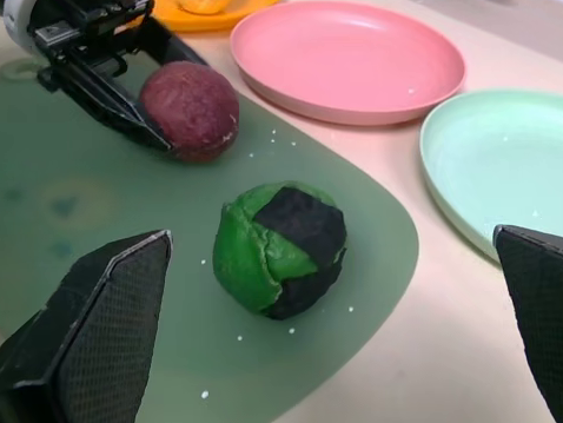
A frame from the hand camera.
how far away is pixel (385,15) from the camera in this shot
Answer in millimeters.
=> Its depth is about 435 mm.
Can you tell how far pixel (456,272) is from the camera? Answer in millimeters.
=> Roughly 243 mm.
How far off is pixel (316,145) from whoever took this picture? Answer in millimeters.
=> Roughly 314 mm from the viewpoint.
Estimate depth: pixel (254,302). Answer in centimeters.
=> Estimated at 20.0 cm.
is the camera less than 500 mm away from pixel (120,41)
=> yes
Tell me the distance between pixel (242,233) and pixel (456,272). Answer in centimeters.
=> Estimated: 12.3 cm.
